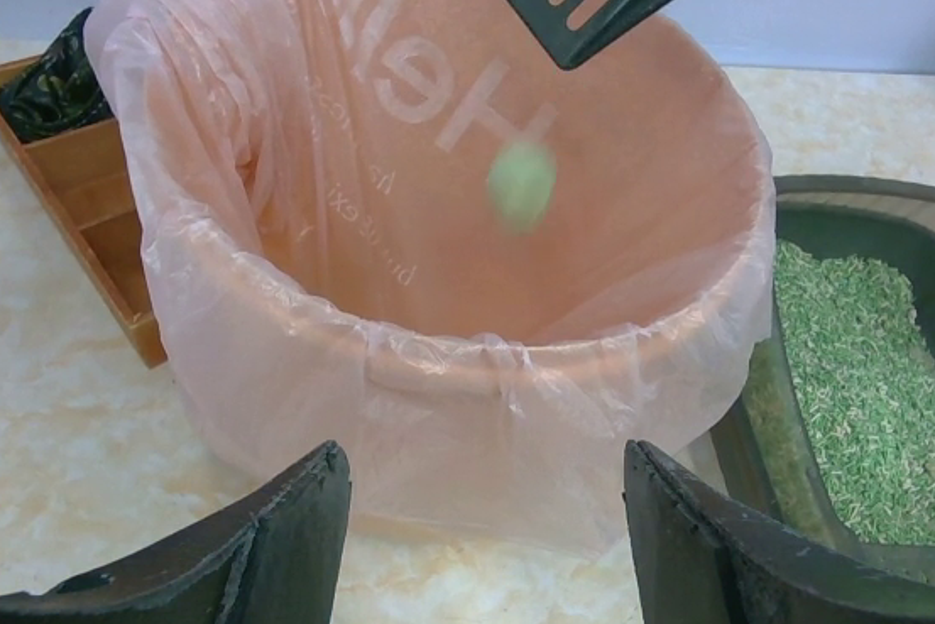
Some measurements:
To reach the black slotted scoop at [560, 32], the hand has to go right.
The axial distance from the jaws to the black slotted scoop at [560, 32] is 175 mm.
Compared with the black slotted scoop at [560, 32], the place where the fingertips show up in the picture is lower.
